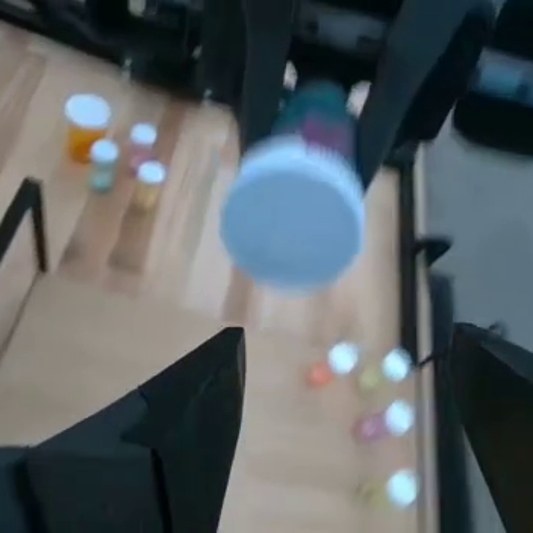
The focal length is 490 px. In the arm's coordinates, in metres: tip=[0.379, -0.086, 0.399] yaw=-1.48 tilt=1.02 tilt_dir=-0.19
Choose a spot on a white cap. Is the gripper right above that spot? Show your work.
White cap: at (292, 209)
Where the gripper would land: (125, 527)
Offset right in the picture ≈ -0.026 m, after correcting for the viewing angle (in raw pixels, the point is right of the landing spot)
Offset up in the picture ≈ 0.009 m
Picture right, in the arm's axes = (cos(yaw), sin(yaw)) = (cos(-1.48), sin(-1.48)) = (0.091, -0.996)
Picture up, in the arm's axes = (-sin(yaw), cos(yaw)) = (0.996, 0.091)
Move = offset right · picture right + offset up · picture up = -0.026 · (0.091, -0.996) + 0.009 · (0.996, 0.091) = (0.007, 0.027) m
New position = tip + move = (0.379, -0.086) + (0.007, 0.027) = (0.386, -0.059) m
Length of the move = √(0.007² + 0.027²) = 0.028 m
Lined up (within 0.02 m)? 0.028 ≥ 0.02, so no
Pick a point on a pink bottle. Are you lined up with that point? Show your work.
Pink bottle: at (388, 424)
Where the gripper would land: (125, 527)
Offset right in the picture ≈ 0.199 m
Offset up in the picture ≈ 0.081 m
Picture right, in the arm's axes = (cos(yaw), sin(yaw)) = (cos(-1.48), sin(-1.48)) = (0.091, -0.996)
Picture up, in the arm's axes = (-sin(yaw), cos(yaw)) = (0.996, 0.091)
Move = offset right · picture right + offset up · picture up = 0.199 · (0.091, -0.996) + 0.081 · (0.996, 0.091) = (0.099, -0.191) m
New position = tip + move = (0.379, -0.086) + (0.099, -0.191) = (0.478, -0.277) m
Length of the move = √(0.099² + (-0.191)²) = 0.215 m
Lined up (within 0.02 m)? 0.215 ≥ 0.02, so no
